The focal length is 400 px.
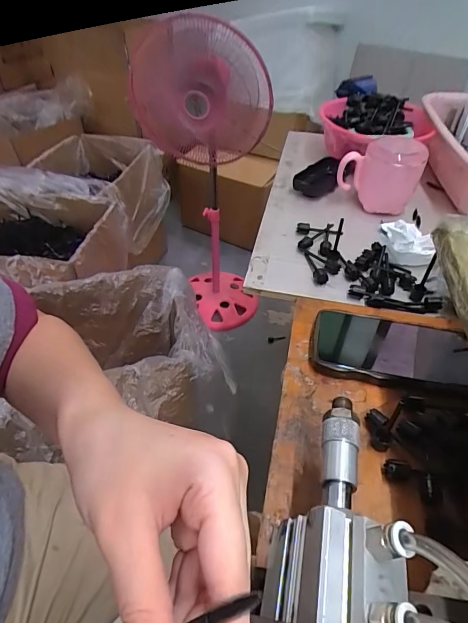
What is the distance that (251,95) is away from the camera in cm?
95.1

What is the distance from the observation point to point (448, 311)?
0.436 m

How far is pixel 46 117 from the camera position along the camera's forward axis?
5.513ft

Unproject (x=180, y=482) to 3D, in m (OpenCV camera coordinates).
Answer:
(-0.021, 0.067, 0.155)

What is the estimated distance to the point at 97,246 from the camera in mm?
1050

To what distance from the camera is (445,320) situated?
1.377ft

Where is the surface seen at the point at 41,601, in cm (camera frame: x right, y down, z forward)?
(-17.2, 26.0, 35.5)

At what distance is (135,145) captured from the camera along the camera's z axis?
148.6cm

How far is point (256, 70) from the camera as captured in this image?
85.9cm

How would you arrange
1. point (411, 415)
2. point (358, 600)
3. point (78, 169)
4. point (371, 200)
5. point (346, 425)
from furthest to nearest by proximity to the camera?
point (78, 169), point (371, 200), point (411, 415), point (346, 425), point (358, 600)

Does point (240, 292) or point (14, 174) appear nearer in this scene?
point (14, 174)

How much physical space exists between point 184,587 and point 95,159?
1.657 metres

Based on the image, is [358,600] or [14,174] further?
[14,174]

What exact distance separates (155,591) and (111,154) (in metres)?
1.626

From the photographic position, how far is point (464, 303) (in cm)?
26.6

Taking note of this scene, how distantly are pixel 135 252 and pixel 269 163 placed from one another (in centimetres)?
69.2

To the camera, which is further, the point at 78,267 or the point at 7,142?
the point at 7,142

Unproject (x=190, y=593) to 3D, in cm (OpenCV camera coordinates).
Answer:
(-1.7, 11.2, 15.7)

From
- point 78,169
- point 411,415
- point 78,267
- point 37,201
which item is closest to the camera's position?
point 411,415

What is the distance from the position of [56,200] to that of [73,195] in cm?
4.7

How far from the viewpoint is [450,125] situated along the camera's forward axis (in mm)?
723

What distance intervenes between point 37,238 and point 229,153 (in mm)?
632

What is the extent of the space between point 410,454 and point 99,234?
0.933 m
